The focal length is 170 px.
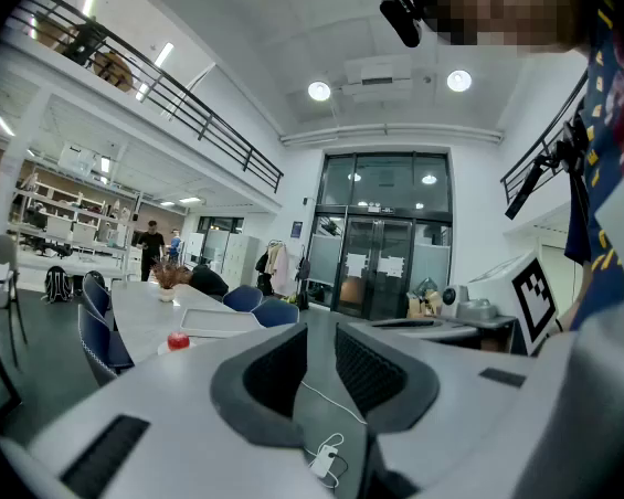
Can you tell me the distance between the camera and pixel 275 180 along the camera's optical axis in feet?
15.467

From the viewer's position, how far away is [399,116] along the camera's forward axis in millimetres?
3441

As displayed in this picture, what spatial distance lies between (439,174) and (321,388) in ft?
16.346

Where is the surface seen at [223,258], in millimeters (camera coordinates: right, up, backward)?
(-2871, -312, -5123)

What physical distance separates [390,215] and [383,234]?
1.585 feet

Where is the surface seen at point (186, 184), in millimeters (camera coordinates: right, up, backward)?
(-3387, 1706, -3745)

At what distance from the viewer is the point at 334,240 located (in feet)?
13.971

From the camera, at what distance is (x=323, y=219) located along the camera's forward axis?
4486mm

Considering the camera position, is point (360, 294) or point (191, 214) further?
point (191, 214)

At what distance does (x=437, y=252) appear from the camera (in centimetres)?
323.7

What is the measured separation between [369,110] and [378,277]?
4.589 m

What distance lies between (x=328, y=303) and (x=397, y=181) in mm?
3610

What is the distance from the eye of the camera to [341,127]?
381.2 cm

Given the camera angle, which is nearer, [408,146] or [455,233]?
[455,233]

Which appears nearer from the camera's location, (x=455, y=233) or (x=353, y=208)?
(x=455, y=233)

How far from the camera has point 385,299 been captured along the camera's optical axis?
3534 millimetres

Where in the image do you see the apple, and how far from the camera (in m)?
(178, 342), 0.438 m

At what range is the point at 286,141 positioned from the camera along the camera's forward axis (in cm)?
465.8
